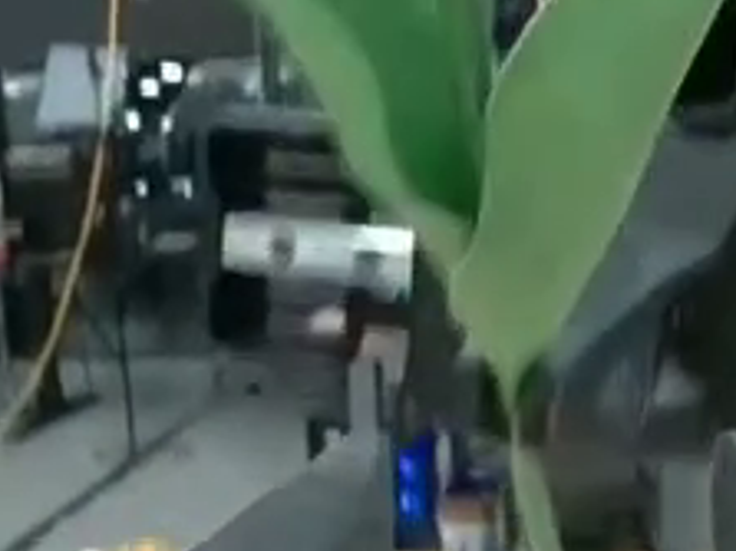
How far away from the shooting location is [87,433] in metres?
4.606

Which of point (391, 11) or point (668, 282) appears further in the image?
point (668, 282)

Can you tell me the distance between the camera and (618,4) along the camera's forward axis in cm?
9.6

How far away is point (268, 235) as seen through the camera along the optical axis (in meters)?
0.237

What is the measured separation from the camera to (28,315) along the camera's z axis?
4.951 meters

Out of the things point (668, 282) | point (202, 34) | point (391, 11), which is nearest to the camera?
point (391, 11)

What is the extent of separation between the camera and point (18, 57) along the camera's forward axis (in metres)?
5.127

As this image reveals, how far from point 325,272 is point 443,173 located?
0.402 ft

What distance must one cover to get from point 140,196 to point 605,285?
4661mm

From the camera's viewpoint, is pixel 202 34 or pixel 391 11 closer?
pixel 391 11

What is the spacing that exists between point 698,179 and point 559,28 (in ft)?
0.317

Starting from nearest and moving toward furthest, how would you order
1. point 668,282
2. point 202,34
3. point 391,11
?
point 391,11 → point 668,282 → point 202,34

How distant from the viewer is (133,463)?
4157 millimetres

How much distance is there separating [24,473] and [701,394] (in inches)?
164.86

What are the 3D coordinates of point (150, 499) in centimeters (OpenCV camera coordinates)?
(-74.5, 77.9, 375.9)

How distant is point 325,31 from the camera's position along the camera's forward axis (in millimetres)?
104

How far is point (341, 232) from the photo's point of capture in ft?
0.767

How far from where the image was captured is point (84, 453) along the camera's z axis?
433.7cm

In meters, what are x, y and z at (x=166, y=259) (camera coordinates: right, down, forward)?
(-0.856, -0.069, 4.710)

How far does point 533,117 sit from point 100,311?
4.850 metres

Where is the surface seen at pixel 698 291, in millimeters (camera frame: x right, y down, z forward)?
(59, 3, 187)

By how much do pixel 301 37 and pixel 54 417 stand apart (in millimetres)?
5031
